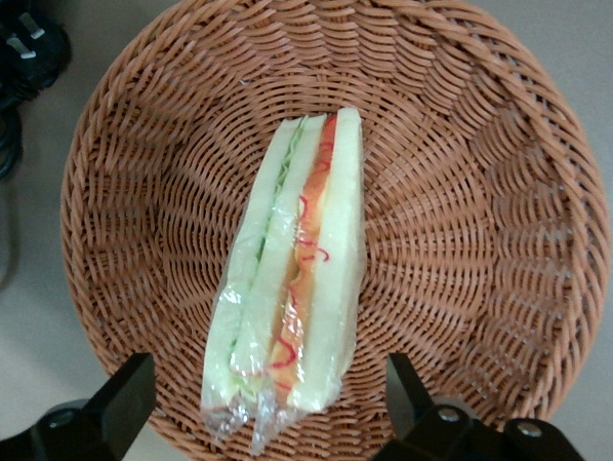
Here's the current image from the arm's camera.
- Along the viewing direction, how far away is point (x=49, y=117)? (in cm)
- The camera is 28.9 cm from point (x=49, y=117).
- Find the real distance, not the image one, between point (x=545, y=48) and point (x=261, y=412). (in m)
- Somewhere around 0.228 m.
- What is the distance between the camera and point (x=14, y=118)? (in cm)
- Depth: 29.1 cm.
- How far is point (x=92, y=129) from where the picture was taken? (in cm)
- Point (x=92, y=129) sits about 21.7 cm away.
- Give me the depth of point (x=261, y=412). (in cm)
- Close to 14.1 cm.
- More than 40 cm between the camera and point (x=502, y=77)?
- no
